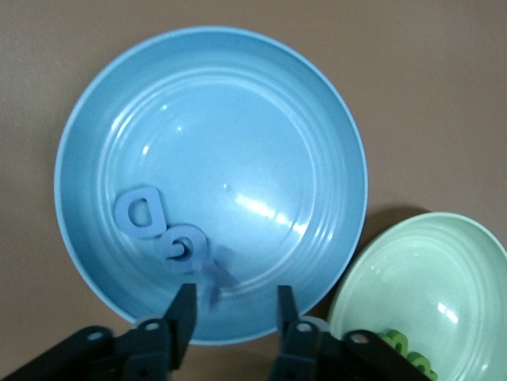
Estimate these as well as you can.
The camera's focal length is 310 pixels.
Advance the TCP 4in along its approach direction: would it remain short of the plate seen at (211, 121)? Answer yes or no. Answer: no
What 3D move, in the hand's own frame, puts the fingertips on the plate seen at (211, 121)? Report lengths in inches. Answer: 0.8in to the left, 4.2in up and 2.0in forward
